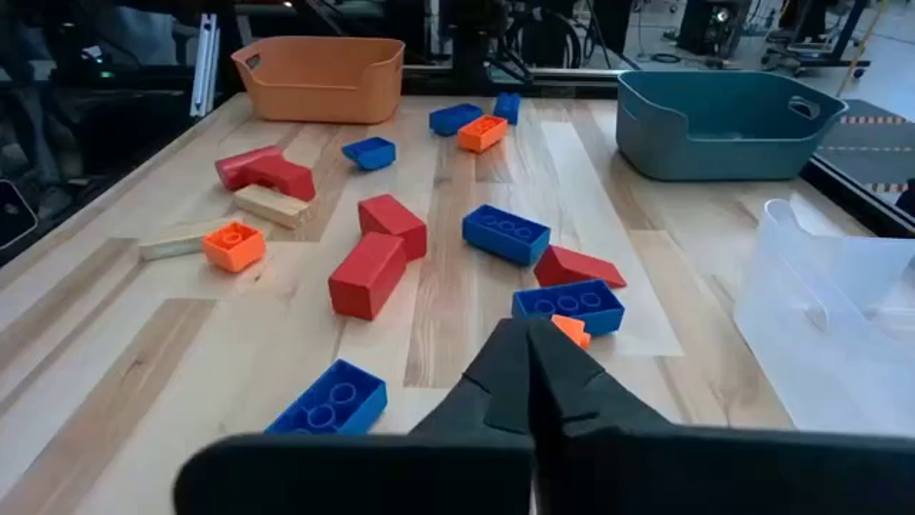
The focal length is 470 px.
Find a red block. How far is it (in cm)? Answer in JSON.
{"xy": [366, 276], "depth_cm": 30.2}
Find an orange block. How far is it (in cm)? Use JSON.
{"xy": [481, 133], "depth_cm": 53.4}
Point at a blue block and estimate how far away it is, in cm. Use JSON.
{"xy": [338, 408], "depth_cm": 23.1}
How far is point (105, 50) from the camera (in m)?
0.710
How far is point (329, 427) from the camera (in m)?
0.225
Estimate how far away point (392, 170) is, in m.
0.498
